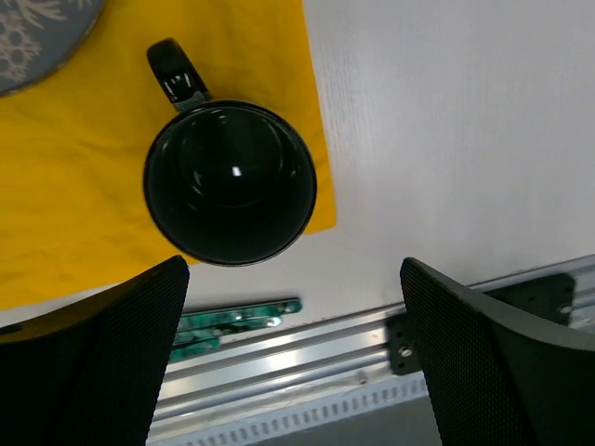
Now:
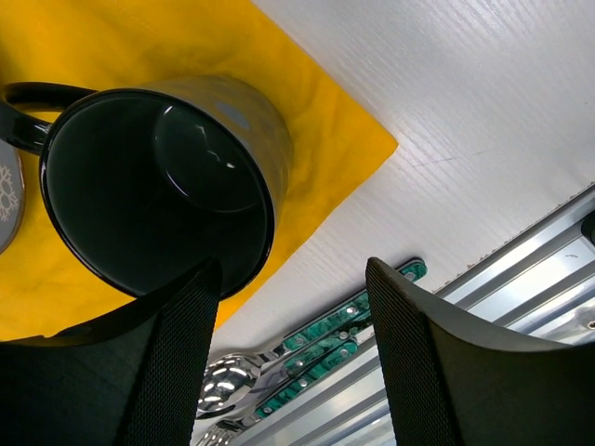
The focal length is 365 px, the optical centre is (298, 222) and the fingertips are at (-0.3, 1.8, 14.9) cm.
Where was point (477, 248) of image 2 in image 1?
[333, 309]
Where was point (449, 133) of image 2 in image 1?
[360, 235]
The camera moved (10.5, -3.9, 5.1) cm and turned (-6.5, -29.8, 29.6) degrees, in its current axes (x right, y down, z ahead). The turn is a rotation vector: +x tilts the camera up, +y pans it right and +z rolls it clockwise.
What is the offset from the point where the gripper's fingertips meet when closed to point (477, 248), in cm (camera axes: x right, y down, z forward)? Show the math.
Match in image 1: (333, 309)
Lens distortion: small
Without the rotation = (333, 309) rotated by (6.5, 29.8, -29.6) degrees = (584, 192)
Shift in x = 584 − 477 = 107 px
Pixels from centre = 584 − 298 = 286 px
Depth = (focal length × move right − pixels from centre × move ahead) / shift = (365 × 10.5 − 286 × 5.1) / 107 = (3832.5 − 1458.6) / 107 = 2373.9 / 107 = 22.2 cm
Right of the camera = (x − centre x) × depth / focal length = (477 − 298) × 22.2 / 365 = 10.9 cm
Down from the camera = (y − centre y) × depth / focal length = (248 − 222) × 22.2 / 365 = 1.6 cm
Offset = (right, down, depth) − fingertips = (10.9, 1.6, 22.2) − (-0.3, 1.8, 14.9) = (11.2, -0.2, 7.3) cm
Between the fingers? no
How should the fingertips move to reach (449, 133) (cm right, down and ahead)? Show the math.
Match in image 1: (360, 235)
Lens distortion: small
Without the rotation = (360, 235) rotated by (6.5, 29.8, -29.6) degrees = (574, 93)
Shift in x = 574 − 449 = 125 px
Pixels from centre = 574 − 298 = 276 px
Depth = (focal length × move right − pixels from centre × move ahead) / shift = (365 × 10.5 − 276 × 5.1) / 125 = (3832.5 − 1407.6) / 125 = 2424.9 / 125 = 19.4 cm
Right of the camera = (x − centre x) × depth / focal length = (449 − 298) × 19.4 / 365 = 8.0 cm
Down from the camera = (y − centre y) × depth / focal length = (133 − 222) × 19.4 / 365 = -4.7 cm
Offset = (right, down, depth) − fingertips = (8.0, -4.7, 19.4) − (-0.3, 1.8, 14.9) = (8.3, -6.5, 4.5) cm
Between the fingers? no
